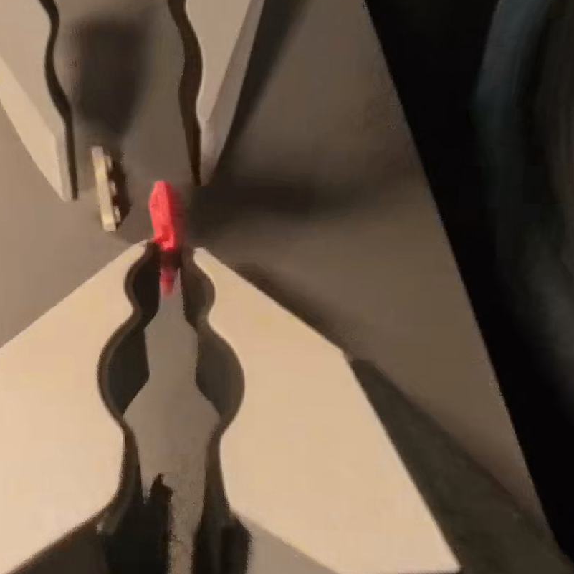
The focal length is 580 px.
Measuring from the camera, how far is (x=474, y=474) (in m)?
0.08

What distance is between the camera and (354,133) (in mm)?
193

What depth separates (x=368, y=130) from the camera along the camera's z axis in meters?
0.19

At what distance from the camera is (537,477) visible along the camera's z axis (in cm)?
26.5

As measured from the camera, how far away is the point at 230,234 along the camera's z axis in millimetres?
177

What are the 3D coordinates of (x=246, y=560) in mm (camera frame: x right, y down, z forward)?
(-6, 34, 70)

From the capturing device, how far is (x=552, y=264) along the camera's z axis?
0.774ft

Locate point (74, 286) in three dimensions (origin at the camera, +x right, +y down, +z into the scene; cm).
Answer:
(-6.4, 0.0, 16.3)

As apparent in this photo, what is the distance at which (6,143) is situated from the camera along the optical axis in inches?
6.59

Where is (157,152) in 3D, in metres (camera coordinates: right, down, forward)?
(-0.042, -0.042, 0.178)

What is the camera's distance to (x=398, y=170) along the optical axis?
19.4 centimetres

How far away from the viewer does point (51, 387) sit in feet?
0.28
